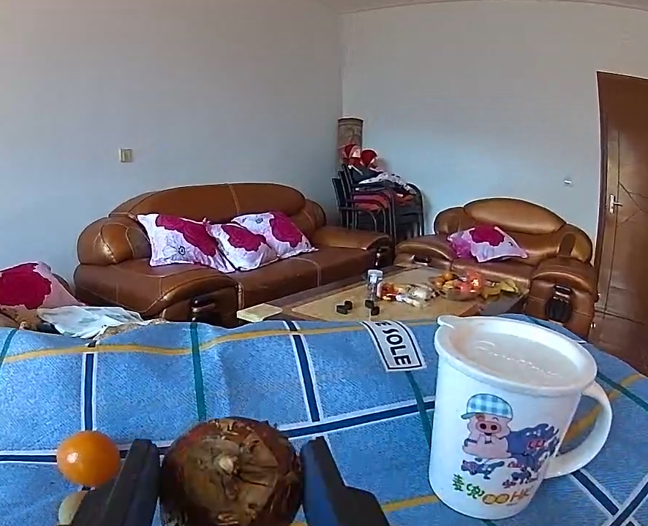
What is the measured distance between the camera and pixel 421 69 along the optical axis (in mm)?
4057

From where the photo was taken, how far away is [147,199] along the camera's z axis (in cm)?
259.6

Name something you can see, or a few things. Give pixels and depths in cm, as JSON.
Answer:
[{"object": "round brown fruit", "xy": [230, 488], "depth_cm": 9.5}, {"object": "white lidded mug", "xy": [507, 418], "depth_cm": 20.1}]

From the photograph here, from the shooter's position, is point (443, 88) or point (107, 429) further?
point (443, 88)

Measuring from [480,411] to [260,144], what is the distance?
3614 mm

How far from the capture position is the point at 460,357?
0.717 feet

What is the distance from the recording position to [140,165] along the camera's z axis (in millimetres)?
2723

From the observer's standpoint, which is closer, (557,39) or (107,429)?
(107,429)

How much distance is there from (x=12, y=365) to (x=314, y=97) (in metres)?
4.231

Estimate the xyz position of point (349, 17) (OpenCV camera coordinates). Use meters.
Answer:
(0.399, -2.649, 4.352)

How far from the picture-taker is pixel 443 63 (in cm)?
393.4

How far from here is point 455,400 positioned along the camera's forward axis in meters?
0.223

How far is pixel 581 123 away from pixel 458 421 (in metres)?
4.086

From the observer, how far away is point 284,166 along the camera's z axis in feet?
12.695

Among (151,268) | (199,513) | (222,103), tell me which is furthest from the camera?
(222,103)

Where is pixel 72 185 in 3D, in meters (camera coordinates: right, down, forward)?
(-1.446, -0.508, 2.339)

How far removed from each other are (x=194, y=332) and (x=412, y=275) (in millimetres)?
1949

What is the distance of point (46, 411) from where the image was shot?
0.824 feet
